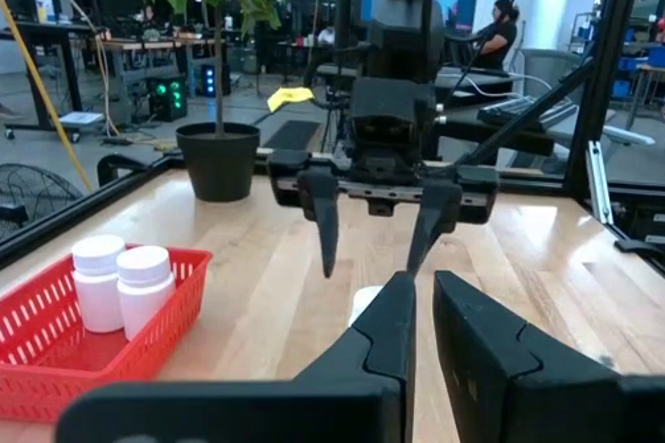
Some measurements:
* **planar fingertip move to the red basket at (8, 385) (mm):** left by 226, down by 124
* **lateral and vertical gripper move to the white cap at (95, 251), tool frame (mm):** left by 221, down by 81
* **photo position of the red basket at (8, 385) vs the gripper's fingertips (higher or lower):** lower
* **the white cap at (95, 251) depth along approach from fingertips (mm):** 186
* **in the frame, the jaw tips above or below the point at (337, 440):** above
